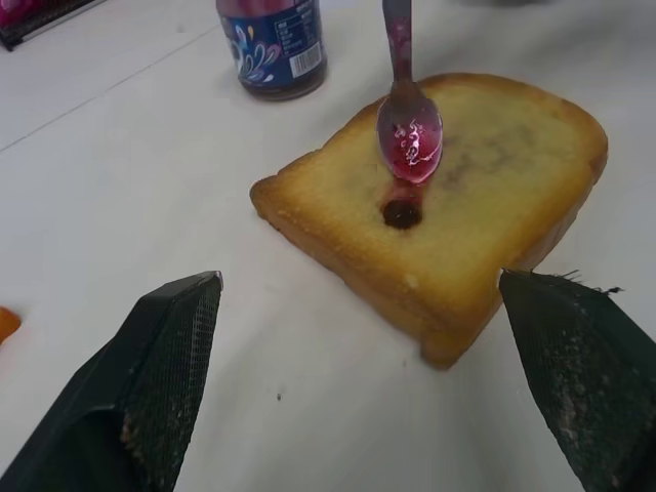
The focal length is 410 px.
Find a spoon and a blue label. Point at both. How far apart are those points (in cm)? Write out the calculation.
Spoon: pixel (408, 123), depth ≈ 15.8 cm
Blue label: pixel (277, 48), depth ≈ 22.0 cm
Difference in the image plane ≈ 8.4 cm
Depth difference = 22.0 - 15.8 = 6.2 cm
Straight-line distance = √(difference in the image plane² + depth difference²) = √(8.4² + 6.2²) = 10.4 cm
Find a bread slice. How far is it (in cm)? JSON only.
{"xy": [520, 168], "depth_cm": 16.0}
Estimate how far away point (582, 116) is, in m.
0.175
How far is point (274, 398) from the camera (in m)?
0.139
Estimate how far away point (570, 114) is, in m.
0.177
